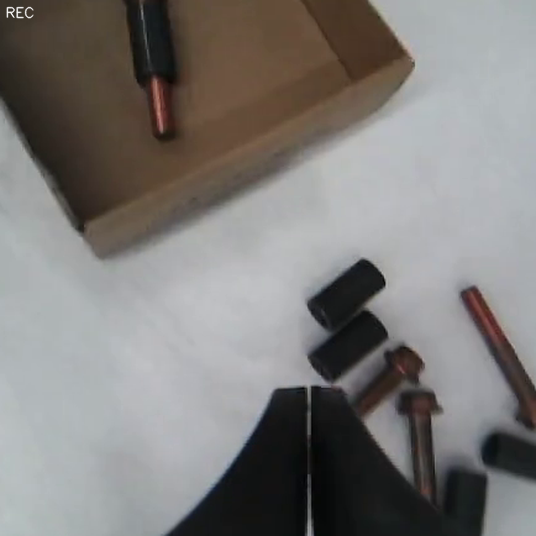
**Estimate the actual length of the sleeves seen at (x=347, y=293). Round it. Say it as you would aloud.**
Four centimetres.

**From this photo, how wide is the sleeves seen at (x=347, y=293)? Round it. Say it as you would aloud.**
Two centimetres.

